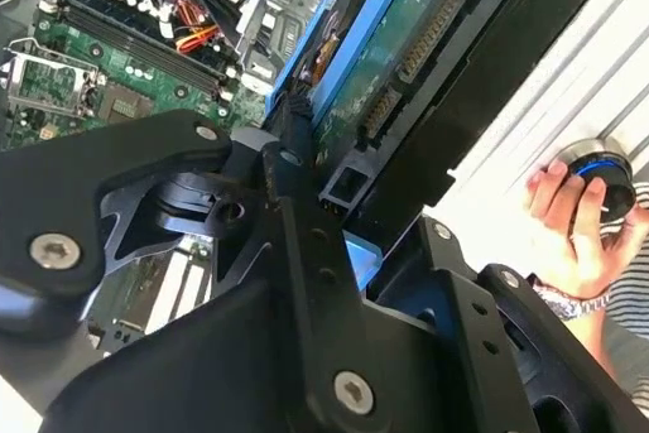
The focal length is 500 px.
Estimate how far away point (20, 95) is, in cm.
41.7
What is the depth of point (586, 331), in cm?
51.6
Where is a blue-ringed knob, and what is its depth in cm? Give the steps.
Location: (601, 178)
Edge pixels: (581, 141), (629, 209)
Apparent size = √((629 − 581)² + (209 − 141)²) = 83 px
Actual size ≈ 7.1 cm
Distance from the camera = focal length × actual size ÷ apparent size = 500 × 7.1 ÷ 83 = 42.8 cm
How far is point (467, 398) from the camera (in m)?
0.071
